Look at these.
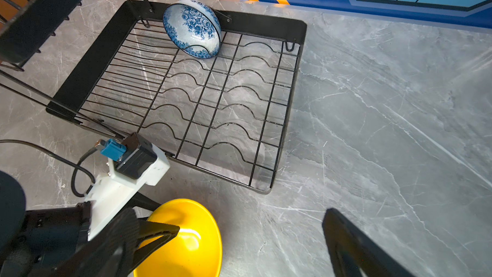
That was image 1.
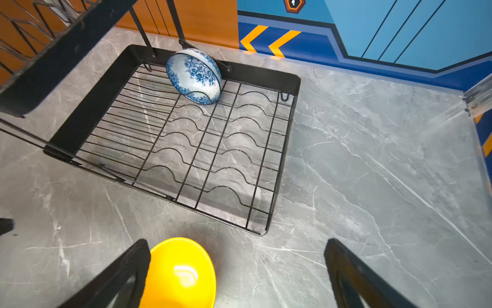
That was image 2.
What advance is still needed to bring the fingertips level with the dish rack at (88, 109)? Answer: About 29.3 cm
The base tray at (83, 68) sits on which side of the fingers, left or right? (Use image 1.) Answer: Left
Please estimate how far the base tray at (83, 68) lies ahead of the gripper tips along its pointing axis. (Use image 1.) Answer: About 30.6 cm
